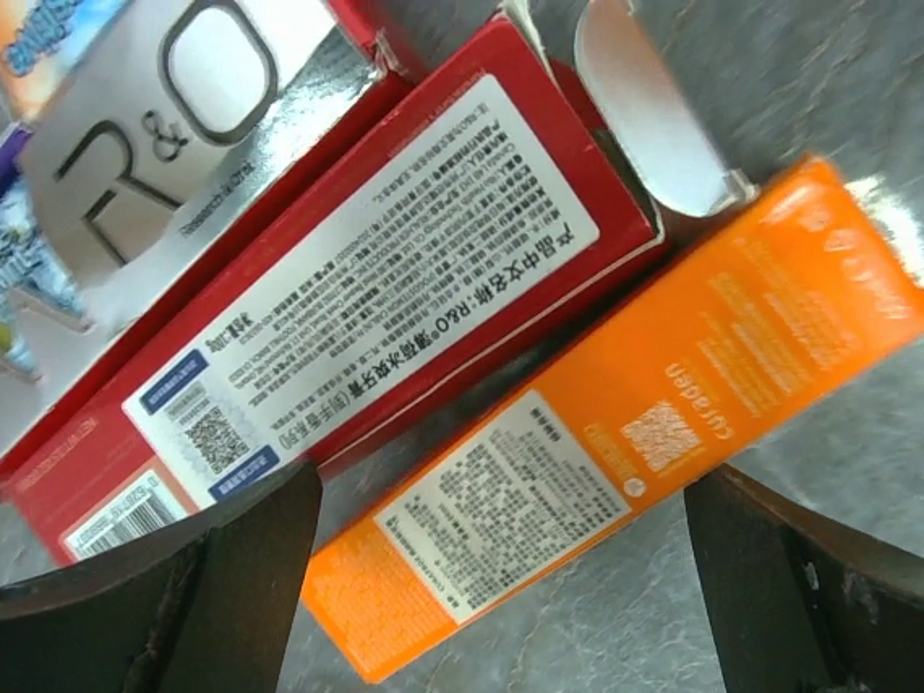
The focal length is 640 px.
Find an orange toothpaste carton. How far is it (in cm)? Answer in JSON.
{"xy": [796, 299], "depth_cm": 11.6}
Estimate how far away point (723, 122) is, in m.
0.142
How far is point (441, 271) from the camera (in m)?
0.126
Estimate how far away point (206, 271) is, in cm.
14.4
